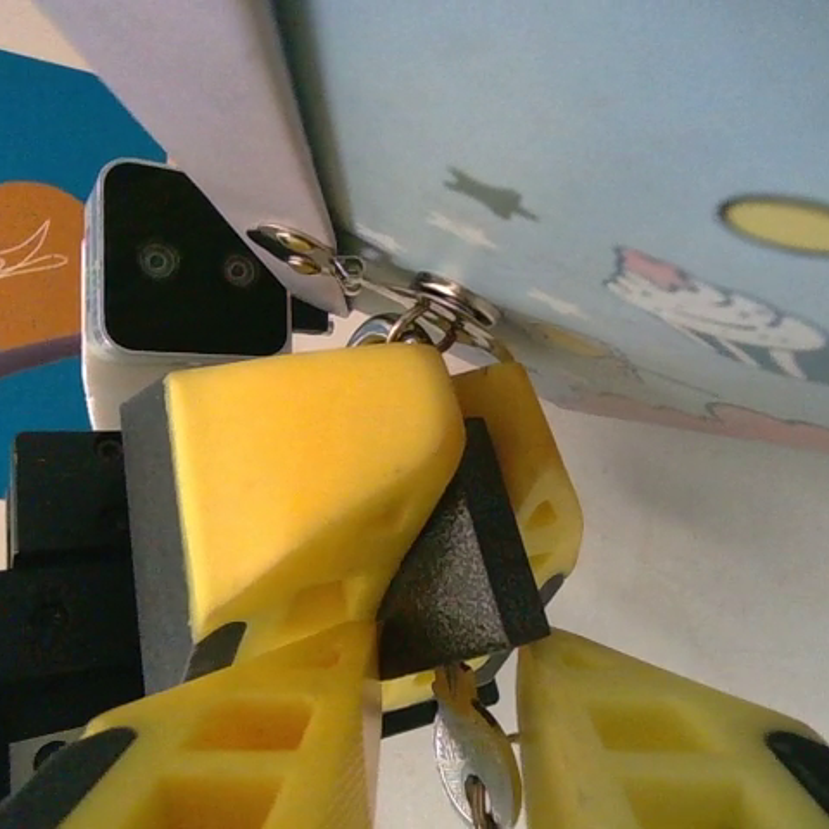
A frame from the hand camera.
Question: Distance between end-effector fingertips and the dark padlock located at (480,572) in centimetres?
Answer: 2.6 centimeters

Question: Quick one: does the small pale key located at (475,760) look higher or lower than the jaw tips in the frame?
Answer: lower

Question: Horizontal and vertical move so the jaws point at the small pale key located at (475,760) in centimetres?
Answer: 0.4 centimeters right, 1.7 centimeters down

